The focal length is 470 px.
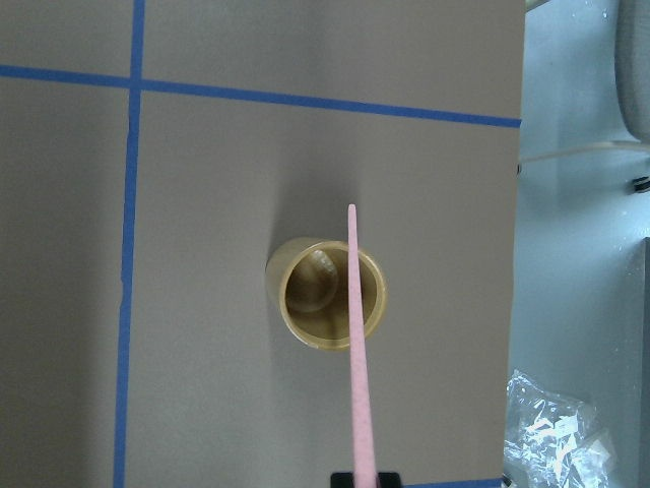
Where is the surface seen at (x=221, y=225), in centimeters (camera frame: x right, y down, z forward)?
(-10.0, -1.7, 45.0)

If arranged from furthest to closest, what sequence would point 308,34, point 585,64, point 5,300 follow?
1. point 585,64
2. point 308,34
3. point 5,300

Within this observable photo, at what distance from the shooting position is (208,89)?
0.445 metres

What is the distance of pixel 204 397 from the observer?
0.450 m

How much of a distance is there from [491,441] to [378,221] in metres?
0.273

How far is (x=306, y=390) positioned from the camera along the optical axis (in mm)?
471

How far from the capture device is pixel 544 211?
1.486 meters

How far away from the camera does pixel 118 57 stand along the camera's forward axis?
16.81 inches

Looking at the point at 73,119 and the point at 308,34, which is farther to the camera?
the point at 308,34

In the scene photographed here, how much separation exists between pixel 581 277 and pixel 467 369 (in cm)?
121.6

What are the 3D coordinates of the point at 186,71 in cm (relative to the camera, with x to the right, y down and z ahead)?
(-13.1, -16.0, 44.0)

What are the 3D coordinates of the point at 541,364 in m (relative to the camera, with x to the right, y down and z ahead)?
(0.686, 0.388, 1.495)

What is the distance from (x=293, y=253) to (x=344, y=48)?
0.234 meters

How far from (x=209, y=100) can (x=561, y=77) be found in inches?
56.45

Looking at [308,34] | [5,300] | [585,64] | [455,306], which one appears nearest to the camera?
[5,300]

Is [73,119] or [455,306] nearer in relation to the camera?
[73,119]

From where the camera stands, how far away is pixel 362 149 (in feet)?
1.567

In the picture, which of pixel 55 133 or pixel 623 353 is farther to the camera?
pixel 623 353

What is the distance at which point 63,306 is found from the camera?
422 mm

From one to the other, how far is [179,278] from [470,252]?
301mm

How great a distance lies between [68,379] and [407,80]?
1.428 ft

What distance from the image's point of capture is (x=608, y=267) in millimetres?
1541

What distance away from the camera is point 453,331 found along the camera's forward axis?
502 mm
